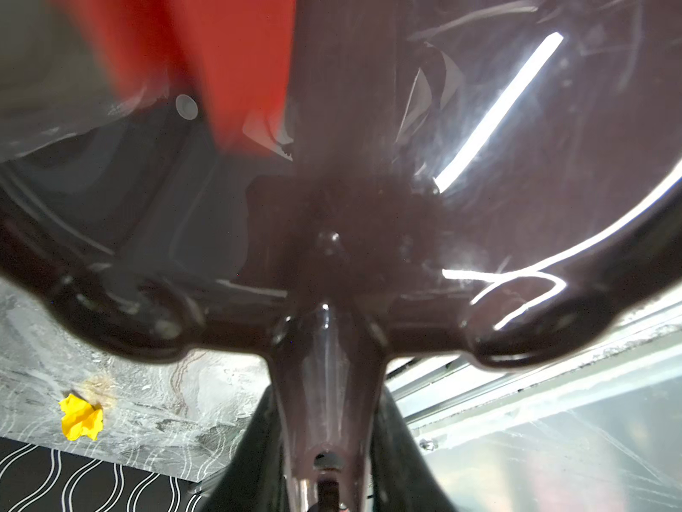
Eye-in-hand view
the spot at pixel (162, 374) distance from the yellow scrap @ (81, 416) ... 11.3 cm.
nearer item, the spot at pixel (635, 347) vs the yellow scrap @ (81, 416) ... The spot at pixel (635, 347).
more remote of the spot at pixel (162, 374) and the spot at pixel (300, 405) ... The spot at pixel (162, 374).
